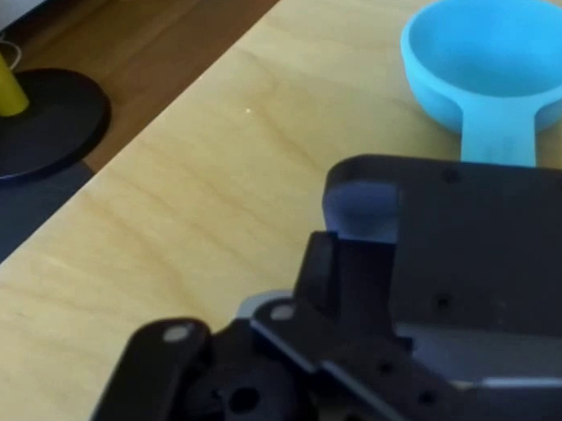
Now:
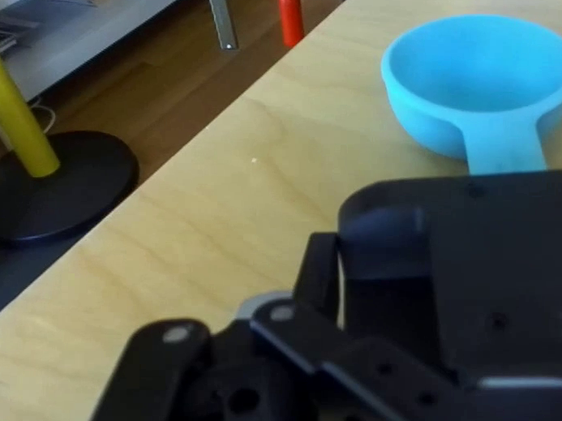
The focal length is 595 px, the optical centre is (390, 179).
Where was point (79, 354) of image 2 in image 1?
[94, 289]
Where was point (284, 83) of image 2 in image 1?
[274, 35]
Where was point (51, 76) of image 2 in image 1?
[15, 10]
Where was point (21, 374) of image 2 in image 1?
[41, 307]
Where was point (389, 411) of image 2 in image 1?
on the gripper
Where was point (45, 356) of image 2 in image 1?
[62, 291]
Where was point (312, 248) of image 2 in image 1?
on the gripper
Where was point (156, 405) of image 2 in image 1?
on the gripper
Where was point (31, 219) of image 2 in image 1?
[1, 159]
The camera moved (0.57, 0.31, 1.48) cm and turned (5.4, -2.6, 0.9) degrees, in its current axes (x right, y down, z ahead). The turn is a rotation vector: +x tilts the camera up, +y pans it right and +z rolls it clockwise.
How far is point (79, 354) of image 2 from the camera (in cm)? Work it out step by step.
Same point in image 1: (94, 289)
Lens distortion: small
With the camera's turn undone = (94, 289) rotated by (-5.4, 2.6, -0.9) degrees = (123, 350)
Disparity in x = 123 - 79 = 44 px
Pixels from centre = 123 - 390 = -267 px
Depth = (focal length * move right - pixels from centre * move ahead) / disparity = (595 * 0.57 - (-267) * 1.48) / 44 = (339.15 - (-395.16)) / 44 = 734.31 / 44 = 16.7 cm
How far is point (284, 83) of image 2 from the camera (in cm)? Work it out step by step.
Same point in image 1: (274, 35)
Lens distortion: small
With the camera's turn undone = (274, 35) rotated by (-5.4, 2.6, -0.9) degrees = (302, 96)
Disparity in x = 302 - 284 = 18 px
Pixels from centre = 302 - 390 = -88 px
Depth = (focal length * move right - pixels from centre * move ahead) / disparity = (595 * 0.57 - (-88) * 1.48) / 18 = (339.15 - (-130.24)) / 18 = 469.39 / 18 = 26.1 cm
